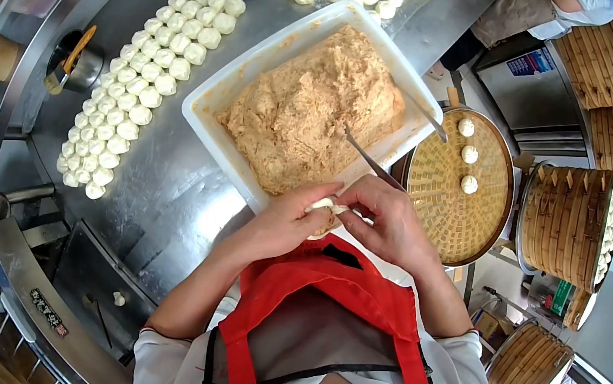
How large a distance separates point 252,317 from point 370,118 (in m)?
0.343

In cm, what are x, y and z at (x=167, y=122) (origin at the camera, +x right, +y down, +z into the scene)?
(-29.0, -14.9, 45.1)

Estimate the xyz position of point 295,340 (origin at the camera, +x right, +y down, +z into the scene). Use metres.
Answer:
(-0.008, 0.148, 0.217)

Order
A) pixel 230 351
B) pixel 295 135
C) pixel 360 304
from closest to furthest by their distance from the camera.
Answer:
1. pixel 230 351
2. pixel 360 304
3. pixel 295 135

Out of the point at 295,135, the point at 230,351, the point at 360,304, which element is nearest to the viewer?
the point at 230,351

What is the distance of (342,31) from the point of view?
14.61 inches

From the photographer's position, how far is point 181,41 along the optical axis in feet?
1.307

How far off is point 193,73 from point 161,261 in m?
0.420

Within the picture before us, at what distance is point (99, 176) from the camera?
1.349ft

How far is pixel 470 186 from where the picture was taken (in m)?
0.642

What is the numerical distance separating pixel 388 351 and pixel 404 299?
0.253 feet

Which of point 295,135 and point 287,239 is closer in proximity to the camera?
point 287,239

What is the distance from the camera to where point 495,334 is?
1.113 meters

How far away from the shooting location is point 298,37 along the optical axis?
0.362m

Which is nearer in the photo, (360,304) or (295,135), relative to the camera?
(360,304)

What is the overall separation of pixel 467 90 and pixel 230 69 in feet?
5.267

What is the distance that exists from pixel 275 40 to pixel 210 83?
4.93 inches

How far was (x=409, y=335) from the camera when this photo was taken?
0.214m

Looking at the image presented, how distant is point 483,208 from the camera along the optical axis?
2.331ft

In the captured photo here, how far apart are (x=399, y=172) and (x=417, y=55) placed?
314 mm

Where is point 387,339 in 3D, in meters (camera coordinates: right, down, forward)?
(0.088, 0.154, 0.219)

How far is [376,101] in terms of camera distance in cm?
37.7
